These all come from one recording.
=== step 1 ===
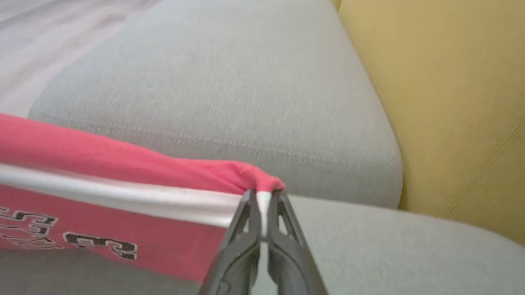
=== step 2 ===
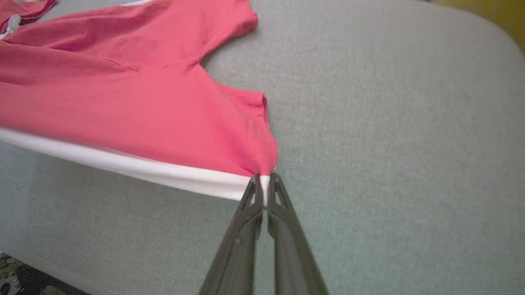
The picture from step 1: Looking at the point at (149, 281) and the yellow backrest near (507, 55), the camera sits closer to the point at (149, 281).
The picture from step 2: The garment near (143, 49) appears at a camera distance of 0.26 m.
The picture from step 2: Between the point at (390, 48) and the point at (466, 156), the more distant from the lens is the point at (390, 48).
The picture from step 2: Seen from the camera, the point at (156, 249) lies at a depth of 0.19 m.
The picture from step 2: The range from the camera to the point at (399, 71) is 0.25 m.
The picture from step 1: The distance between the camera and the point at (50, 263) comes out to 0.18 m.
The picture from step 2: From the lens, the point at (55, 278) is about 0.20 m away.
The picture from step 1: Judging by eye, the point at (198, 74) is 0.46 m from the camera.
